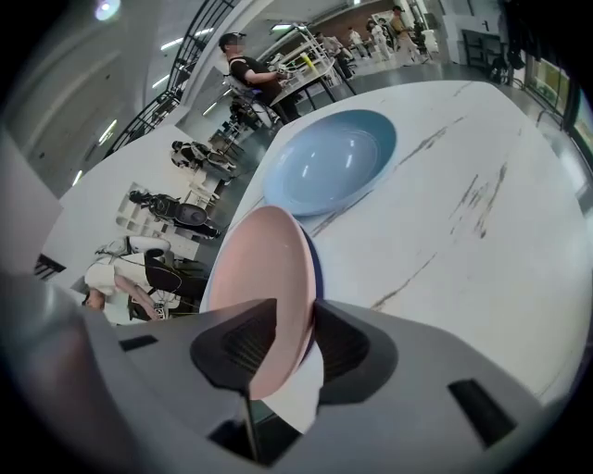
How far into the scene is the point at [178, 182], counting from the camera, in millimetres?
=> 2743 millimetres
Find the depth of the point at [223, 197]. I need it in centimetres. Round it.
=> 315 centimetres
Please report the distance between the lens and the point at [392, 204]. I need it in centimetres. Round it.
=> 15 centimetres
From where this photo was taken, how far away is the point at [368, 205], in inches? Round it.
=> 7 inches
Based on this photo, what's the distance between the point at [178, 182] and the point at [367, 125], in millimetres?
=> 4140 millimetres
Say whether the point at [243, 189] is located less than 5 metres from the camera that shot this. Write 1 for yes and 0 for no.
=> 1
